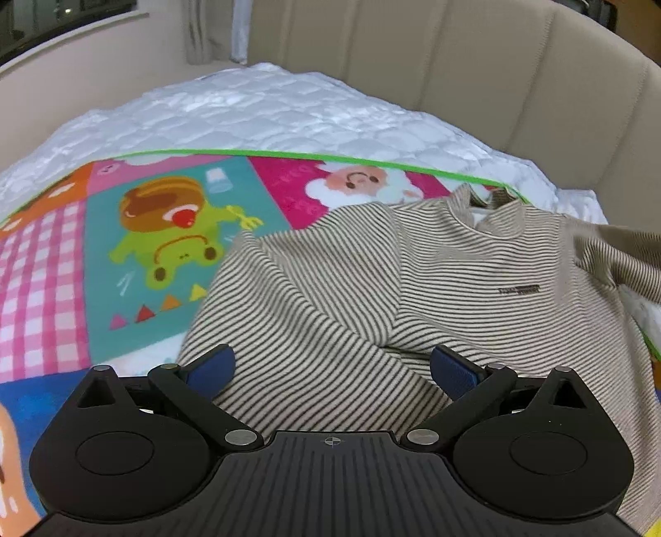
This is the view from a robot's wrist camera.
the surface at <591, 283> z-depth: 9.2 inches
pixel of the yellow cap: no yellow cap in this image
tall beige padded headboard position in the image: <475, 62>
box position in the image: no box in view
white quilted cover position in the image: <256, 107>
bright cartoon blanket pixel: <136, 231>
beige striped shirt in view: true
